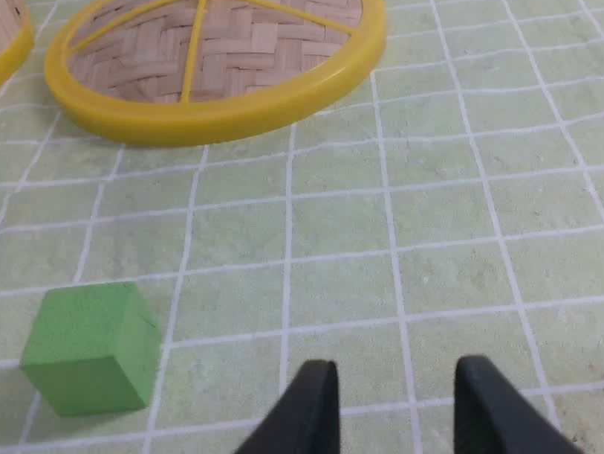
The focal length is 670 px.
how much behind the green cube at (91,348) is the spot at (99,188)
~0.128 metres.

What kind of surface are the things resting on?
A pale green surface with a white grid

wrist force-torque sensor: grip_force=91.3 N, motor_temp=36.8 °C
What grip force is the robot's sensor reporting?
The sensor reports a grip force of 91.3 N.

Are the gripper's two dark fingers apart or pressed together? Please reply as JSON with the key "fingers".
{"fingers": "apart"}

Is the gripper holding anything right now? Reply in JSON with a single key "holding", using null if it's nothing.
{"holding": null}

